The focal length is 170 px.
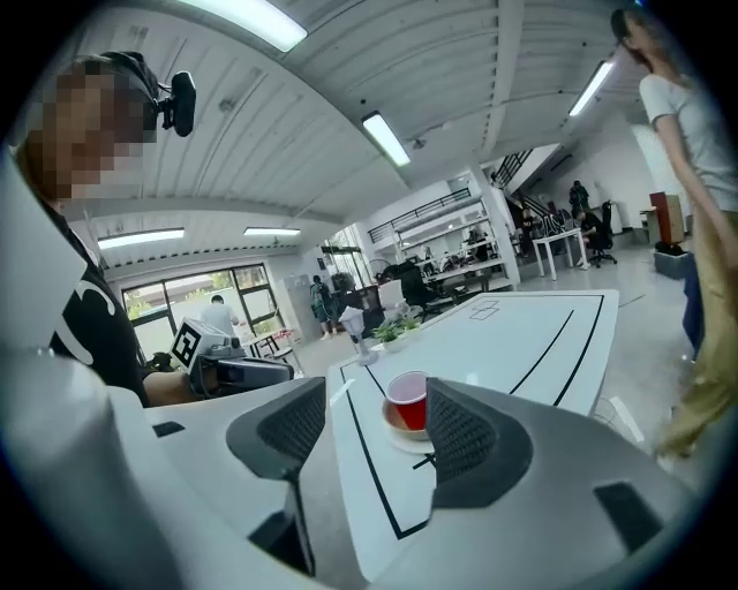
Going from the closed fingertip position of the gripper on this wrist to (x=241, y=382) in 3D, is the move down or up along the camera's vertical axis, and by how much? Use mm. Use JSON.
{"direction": "down", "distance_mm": 64}

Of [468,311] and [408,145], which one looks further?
[408,145]

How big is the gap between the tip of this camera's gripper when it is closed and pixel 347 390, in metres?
0.376

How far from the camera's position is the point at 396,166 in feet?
8.604

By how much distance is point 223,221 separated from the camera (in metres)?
2.383

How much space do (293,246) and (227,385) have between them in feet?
17.491

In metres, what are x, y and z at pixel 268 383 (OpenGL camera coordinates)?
(-0.138, -0.120, -0.203)

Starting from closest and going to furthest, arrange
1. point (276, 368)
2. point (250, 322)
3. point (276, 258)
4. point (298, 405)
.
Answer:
1. point (298, 405)
2. point (276, 368)
3. point (250, 322)
4. point (276, 258)

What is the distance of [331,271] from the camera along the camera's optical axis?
15.822ft

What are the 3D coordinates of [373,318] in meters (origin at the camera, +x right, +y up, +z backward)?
(0.041, -0.282, -2.051)

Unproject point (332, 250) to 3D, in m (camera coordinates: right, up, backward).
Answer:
(-1.038, 1.249, -4.769)

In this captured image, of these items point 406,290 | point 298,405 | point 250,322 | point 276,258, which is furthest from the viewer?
point 276,258

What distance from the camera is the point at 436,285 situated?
10.823 feet

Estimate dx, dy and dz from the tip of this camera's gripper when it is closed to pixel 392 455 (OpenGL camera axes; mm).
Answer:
(41, -182, -94)

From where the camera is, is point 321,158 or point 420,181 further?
point 420,181

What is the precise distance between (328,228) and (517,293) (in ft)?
14.695

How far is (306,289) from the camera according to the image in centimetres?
459.3

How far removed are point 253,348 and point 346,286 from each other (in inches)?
112.52

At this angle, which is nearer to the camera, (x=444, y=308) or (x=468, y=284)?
(x=468, y=284)

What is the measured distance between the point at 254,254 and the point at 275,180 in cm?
246.3

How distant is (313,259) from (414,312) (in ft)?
11.778

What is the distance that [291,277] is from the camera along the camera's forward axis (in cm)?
429.9

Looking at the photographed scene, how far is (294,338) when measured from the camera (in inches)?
170.73

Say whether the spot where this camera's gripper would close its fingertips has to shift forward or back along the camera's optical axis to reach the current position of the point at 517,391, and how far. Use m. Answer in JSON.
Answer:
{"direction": "forward", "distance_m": 0.109}

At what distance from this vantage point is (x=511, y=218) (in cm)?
396.5

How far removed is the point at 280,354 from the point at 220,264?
287.5 centimetres

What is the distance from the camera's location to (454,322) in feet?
1.976
